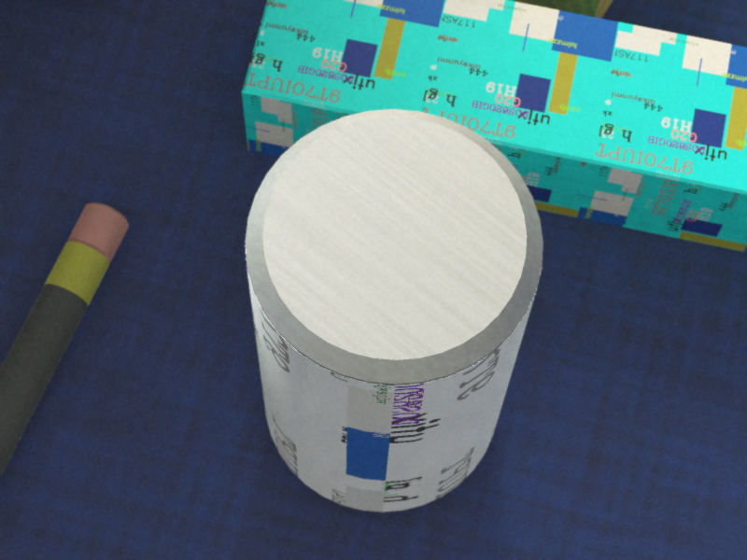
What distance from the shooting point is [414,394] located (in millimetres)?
374

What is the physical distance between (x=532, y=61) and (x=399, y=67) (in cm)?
3.8

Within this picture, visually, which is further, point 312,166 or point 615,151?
point 615,151

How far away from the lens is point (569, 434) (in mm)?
486

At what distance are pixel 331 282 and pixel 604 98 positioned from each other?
5.66 inches

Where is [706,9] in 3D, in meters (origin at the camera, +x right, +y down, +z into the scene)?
(0.105, -0.085, 0.538)

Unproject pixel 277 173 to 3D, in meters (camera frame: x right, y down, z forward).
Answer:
(-0.021, -0.024, 0.381)

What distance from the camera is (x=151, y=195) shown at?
511mm

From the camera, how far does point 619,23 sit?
0.49 metres

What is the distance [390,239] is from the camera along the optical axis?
0.38 m

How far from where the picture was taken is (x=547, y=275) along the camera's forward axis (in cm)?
50.4

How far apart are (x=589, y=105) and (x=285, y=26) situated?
0.09 metres

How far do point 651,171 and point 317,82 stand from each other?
9.7cm

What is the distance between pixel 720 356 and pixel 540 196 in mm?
70

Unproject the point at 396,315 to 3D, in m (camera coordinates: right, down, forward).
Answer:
(0.005, 0.008, 0.368)

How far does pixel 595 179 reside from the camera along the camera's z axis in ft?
1.59

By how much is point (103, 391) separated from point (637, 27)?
18.5cm

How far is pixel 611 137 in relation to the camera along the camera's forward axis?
47.8 centimetres

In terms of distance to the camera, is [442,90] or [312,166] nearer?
[312,166]

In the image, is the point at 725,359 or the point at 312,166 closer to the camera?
the point at 312,166

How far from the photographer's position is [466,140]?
38.4 cm
